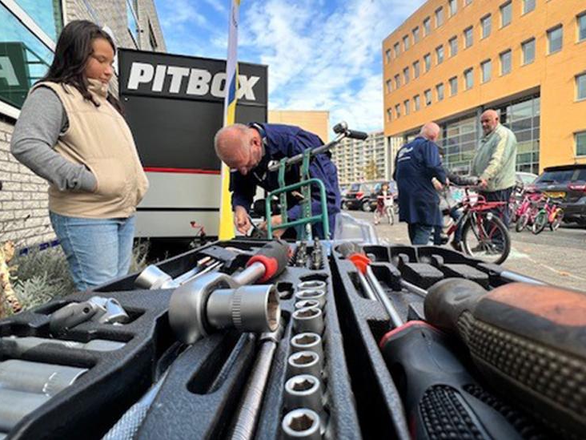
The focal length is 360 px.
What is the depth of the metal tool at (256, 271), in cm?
57.6
